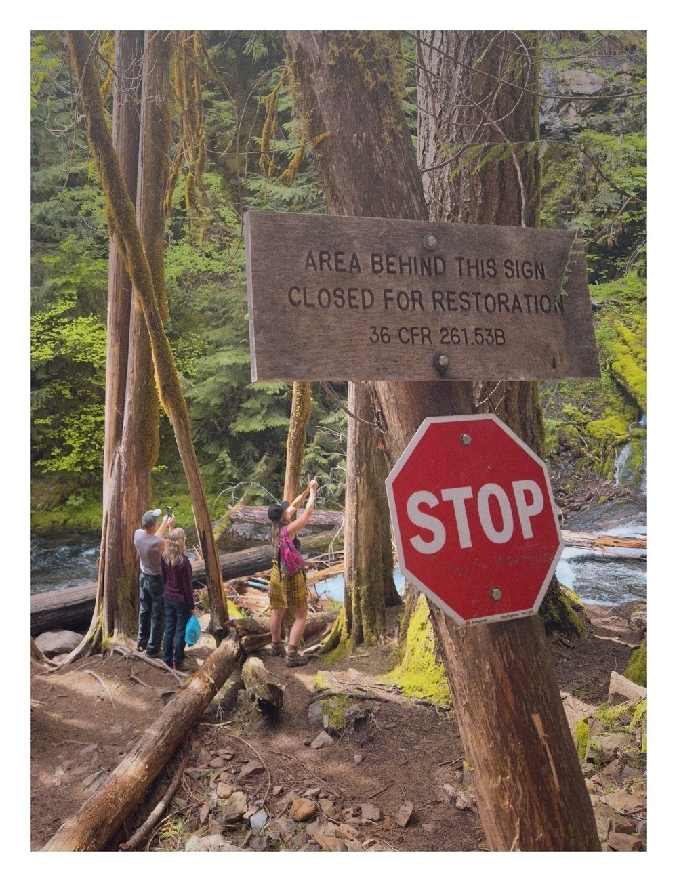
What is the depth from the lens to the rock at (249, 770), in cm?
343.9
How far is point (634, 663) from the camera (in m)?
3.721
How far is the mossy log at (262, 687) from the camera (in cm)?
397.3
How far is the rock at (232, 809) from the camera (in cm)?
313.1
